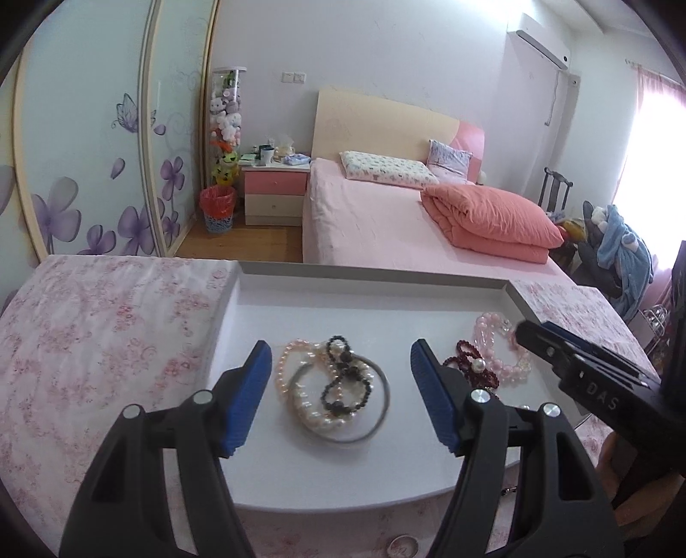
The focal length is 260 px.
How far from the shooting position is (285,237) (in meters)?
1.781

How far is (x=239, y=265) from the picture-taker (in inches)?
9.48

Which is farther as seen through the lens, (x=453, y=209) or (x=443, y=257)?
(x=453, y=209)

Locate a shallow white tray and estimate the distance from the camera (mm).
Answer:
[240,296], 244 mm

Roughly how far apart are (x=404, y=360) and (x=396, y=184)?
1.602 meters

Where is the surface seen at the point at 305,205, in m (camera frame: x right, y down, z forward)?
(-0.233, -0.484, 1.652)

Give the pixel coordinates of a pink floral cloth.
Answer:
[107,326]

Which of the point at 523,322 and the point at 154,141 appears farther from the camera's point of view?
the point at 154,141

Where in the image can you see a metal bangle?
(382, 418)

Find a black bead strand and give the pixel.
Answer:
(343, 378)

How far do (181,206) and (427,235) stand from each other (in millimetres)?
1559

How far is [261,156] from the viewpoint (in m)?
1.649

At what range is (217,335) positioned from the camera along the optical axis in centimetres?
18.3

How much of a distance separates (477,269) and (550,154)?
8.307 feet

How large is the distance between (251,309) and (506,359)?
26.5cm

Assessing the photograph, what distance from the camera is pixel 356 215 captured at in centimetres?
118.2

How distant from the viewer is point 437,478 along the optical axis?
136 millimetres

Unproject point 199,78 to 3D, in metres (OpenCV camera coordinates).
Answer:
(-1.019, -1.443, 1.258)

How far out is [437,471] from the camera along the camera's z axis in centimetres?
14.0

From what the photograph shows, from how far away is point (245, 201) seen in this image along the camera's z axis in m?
1.727

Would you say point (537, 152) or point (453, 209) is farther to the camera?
point (537, 152)
